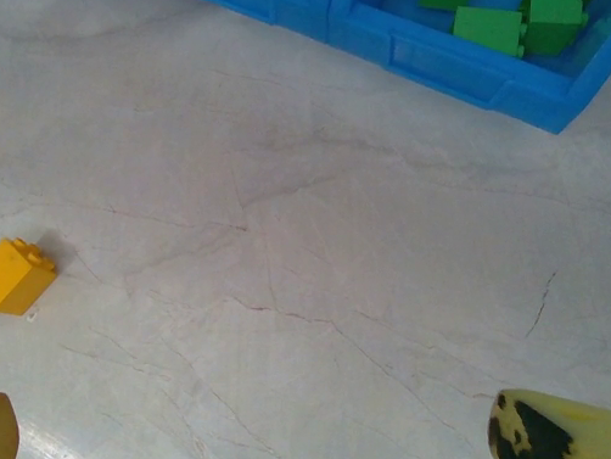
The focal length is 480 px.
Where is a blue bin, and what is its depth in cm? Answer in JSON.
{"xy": [359, 9], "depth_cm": 28.6}
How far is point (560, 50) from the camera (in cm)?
30.5
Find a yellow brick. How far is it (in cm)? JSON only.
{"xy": [15, 274], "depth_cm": 30.8}
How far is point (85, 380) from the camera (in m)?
0.314
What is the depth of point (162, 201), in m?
0.337
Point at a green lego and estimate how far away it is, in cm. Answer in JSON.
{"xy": [494, 28], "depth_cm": 29.1}
